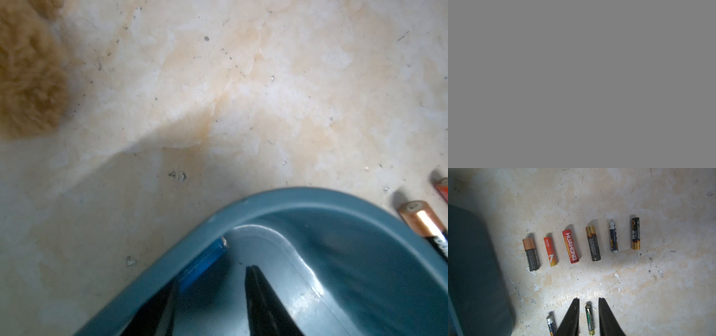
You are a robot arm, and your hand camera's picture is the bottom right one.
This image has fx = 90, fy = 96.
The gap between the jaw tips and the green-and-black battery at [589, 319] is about 75 millimeters.
